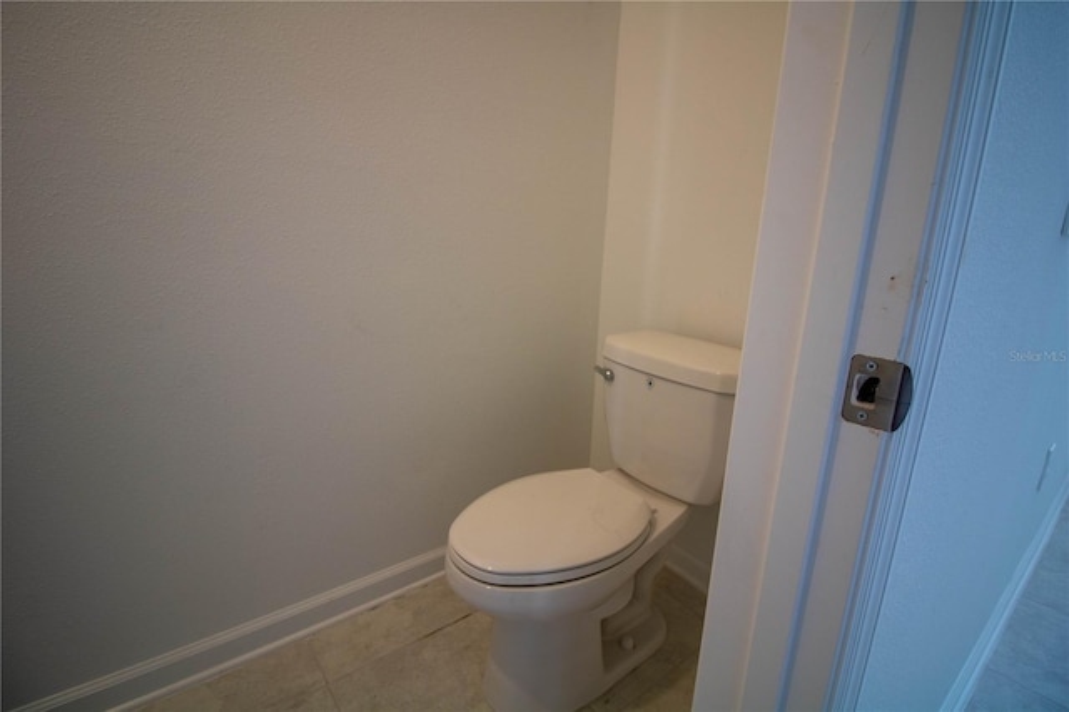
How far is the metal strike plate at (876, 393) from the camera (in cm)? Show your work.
Opposite edges: (885, 358), (871, 429)
True size ≈ 5.4 cm
Size in the image = √((885 - 871)² + (429 - 358)²) = 72 px
Focal length ≈ 450 px
Depth = focal length · true size / size in the image = 450 · 5.4 / 72 = 33.8 cm
